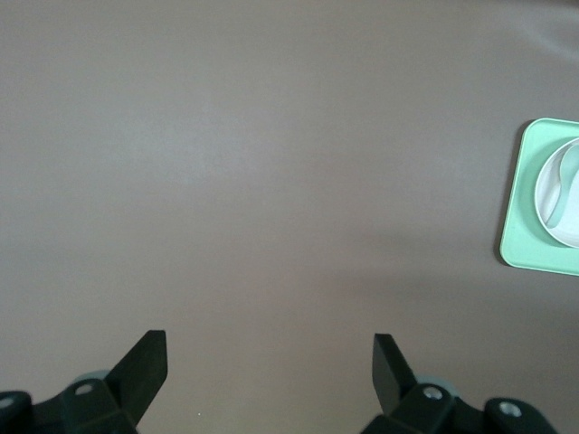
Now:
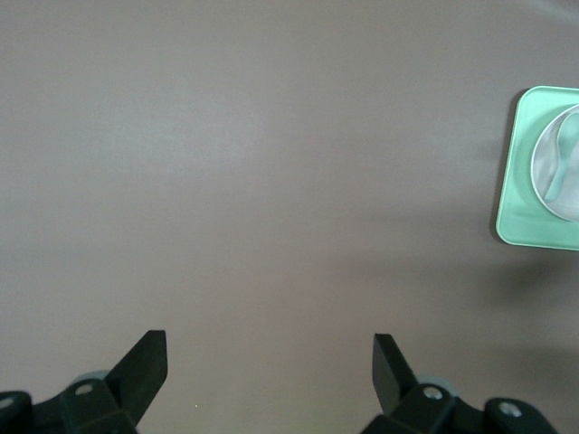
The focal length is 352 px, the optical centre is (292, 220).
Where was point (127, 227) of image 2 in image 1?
[143, 233]
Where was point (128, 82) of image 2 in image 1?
[153, 94]
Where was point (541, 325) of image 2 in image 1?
[541, 346]
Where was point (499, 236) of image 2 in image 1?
[503, 258]
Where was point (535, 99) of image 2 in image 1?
[540, 129]
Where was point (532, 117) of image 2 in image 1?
[537, 146]
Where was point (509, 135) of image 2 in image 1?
[515, 162]
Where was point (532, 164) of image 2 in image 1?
[536, 190]
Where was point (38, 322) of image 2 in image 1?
[48, 322]
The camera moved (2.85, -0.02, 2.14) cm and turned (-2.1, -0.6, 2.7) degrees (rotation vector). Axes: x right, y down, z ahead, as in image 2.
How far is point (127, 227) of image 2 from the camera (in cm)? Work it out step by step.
Match in image 1: (143, 233)
Lens distortion: small
Corrected for the turn = (143, 233) rotated by (2.1, 0.6, -2.7) degrees = (148, 227)
Disparity in x = 148 - 127 = 21 px
Pixels from centre = 148 - 292 = -144 px
Depth = (focal length * move right - pixels from centre * move ahead) / disparity = (352 * 2.85 - (-144) * 2.14) / 21 = (1003.2 - (-308.16)) / 21 = 1311.36 / 21 = 62.4 cm
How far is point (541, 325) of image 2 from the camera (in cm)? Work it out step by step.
Match in image 1: (541, 346)
Lens distortion: small
Corrected for the turn = (541, 346) rotated by (2.1, 0.6, -2.7) degrees = (549, 321)
Disparity in x = 549 - 541 = 8 px, too small to triangulate
Estimated depth ≈ 63.4 cm
